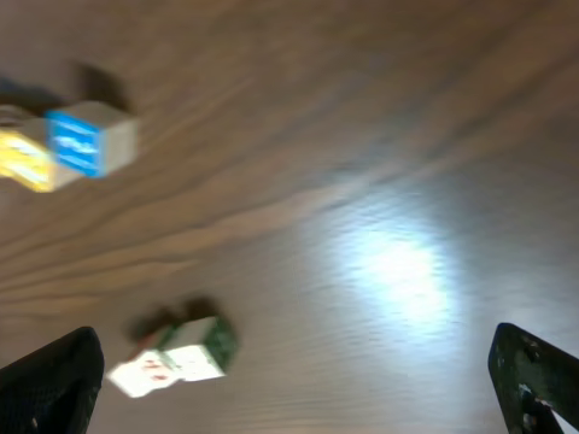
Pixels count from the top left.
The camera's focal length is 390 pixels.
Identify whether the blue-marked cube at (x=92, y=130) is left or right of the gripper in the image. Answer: Left for the blue-marked cube at (x=92, y=130).
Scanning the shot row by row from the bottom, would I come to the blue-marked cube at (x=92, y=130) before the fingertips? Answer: No.
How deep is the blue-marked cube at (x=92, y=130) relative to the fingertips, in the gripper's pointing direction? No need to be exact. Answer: Roughly 129 mm ahead of the tips.
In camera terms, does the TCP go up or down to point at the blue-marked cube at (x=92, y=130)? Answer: The gripper should go up.
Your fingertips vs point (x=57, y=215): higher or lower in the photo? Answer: In the photo, the fingertips appear lower than point (x=57, y=215).
